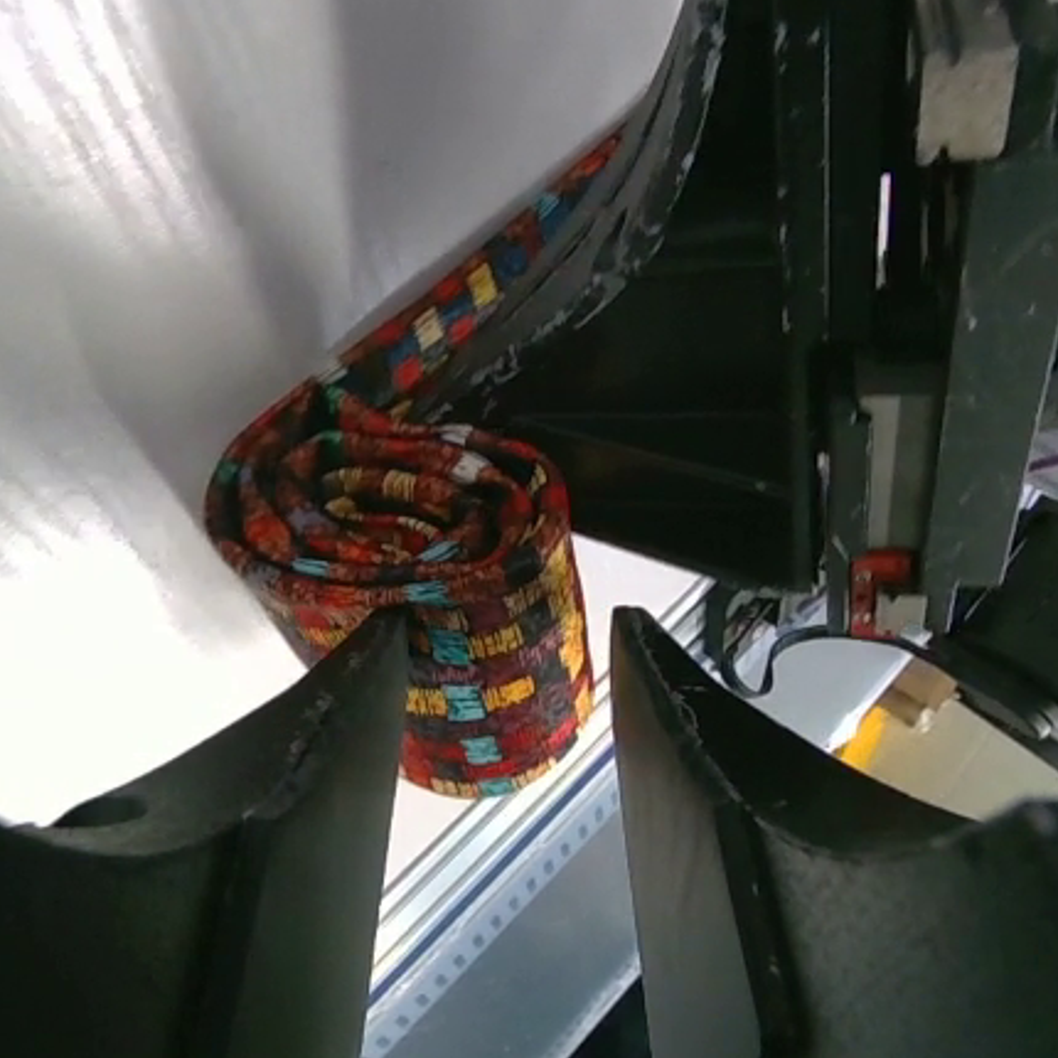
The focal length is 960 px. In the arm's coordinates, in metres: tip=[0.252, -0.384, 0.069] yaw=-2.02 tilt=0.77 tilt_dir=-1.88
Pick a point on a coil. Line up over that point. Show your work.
Coil: at (421, 562)
Going straight down, the gripper lands at: (498, 611)
Error right in the picture ≈ -0.008 m
Error up in the picture ≈ 0.012 m
Picture right, in the arm's axes = (cos(yaw), sin(yaw)) = (cos(-2.02), sin(-2.02)) = (-0.434, -0.901)
Picture up, in the arm's axes = (-sin(yaw), cos(yaw)) = (0.901, -0.434)
Move = error right * picture right + error up * picture up = -0.008 * (-0.434, -0.901) + 0.012 * (0.901, -0.434) = (0.014, 0.002) m
Goal = tip + move = (0.252, -0.384) + (0.014, 0.002) = (0.266, -0.382) m
Length of the move = sqrt(0.014^2 + 0.002^2) = 0.014 m
Lined up to begin with (within 0.02 m)? 0.014 < 0.02, so yes
